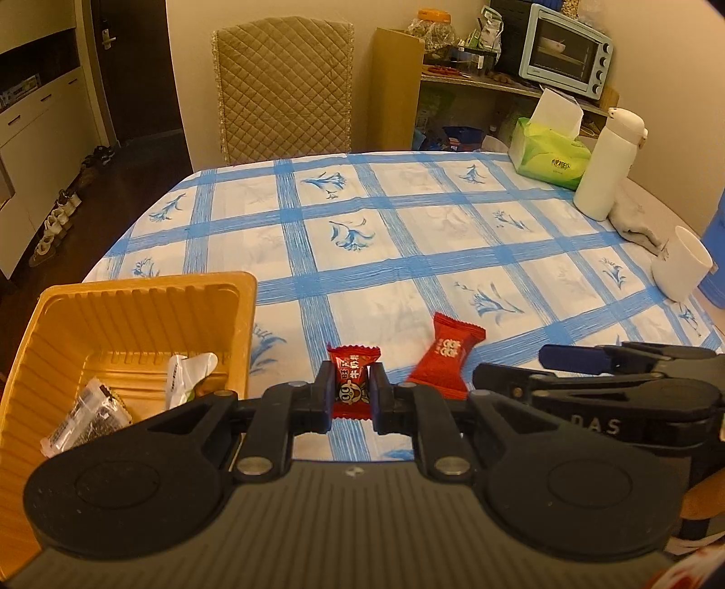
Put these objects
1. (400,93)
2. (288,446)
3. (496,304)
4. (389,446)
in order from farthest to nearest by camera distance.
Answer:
(400,93)
(496,304)
(389,446)
(288,446)

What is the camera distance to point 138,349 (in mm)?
251

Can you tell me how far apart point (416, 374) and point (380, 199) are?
24.8 cm

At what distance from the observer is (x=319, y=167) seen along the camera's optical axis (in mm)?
471

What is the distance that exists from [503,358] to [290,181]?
1.138 feet

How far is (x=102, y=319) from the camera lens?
230mm

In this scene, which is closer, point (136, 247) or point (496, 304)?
point (496, 304)

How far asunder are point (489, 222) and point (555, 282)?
0.12m

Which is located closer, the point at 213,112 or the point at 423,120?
the point at 213,112

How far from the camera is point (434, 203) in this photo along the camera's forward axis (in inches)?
16.73

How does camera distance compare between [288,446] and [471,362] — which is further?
[471,362]

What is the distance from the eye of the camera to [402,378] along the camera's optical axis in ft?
0.84

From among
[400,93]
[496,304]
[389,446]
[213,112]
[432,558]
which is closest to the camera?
[432,558]

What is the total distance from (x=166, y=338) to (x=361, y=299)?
176mm

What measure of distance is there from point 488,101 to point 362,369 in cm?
148.2

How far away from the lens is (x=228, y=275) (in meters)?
0.23

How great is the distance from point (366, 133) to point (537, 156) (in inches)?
36.67

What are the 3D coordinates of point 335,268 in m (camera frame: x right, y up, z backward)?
(-0.018, 0.018, -0.335)

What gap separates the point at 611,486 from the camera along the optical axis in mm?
41

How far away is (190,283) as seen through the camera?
22.7cm

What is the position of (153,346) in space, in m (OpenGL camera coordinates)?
(-0.173, -0.052, -0.251)

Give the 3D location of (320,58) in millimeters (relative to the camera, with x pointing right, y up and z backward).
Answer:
(-103, 699, -861)

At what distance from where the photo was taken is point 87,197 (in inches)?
69.91
